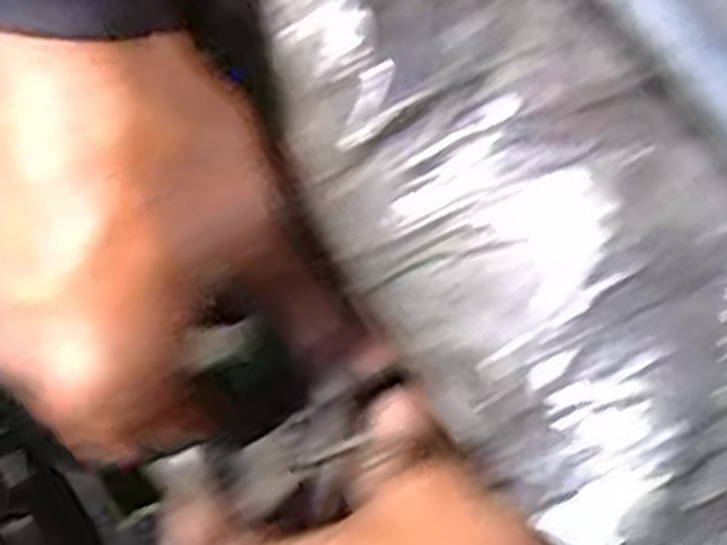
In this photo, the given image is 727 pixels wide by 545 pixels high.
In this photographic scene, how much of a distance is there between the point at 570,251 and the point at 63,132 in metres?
0.11

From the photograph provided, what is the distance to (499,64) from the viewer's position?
0.26 meters

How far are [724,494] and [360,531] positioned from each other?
76mm

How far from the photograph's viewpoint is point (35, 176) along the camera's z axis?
256mm

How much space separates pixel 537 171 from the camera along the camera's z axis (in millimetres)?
254

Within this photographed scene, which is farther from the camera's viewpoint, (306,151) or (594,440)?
(306,151)

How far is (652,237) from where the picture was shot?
0.25 meters

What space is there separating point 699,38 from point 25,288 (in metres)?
0.17

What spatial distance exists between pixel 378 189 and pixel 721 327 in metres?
0.08

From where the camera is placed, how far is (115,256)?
0.845 ft

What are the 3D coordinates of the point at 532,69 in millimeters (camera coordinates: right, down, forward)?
(38, -46, 261)

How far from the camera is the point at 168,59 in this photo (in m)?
0.26

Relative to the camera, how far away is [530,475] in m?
0.26

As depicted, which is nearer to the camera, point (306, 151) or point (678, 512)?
point (678, 512)

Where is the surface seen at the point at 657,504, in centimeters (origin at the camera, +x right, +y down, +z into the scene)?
(6.0, 4.7, 24.6)

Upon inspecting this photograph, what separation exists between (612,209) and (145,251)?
0.339ft

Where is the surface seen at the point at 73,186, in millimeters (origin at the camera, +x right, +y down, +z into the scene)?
(-65, -19, 254)

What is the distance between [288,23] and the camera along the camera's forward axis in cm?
27.1

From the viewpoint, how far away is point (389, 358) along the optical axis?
323 millimetres
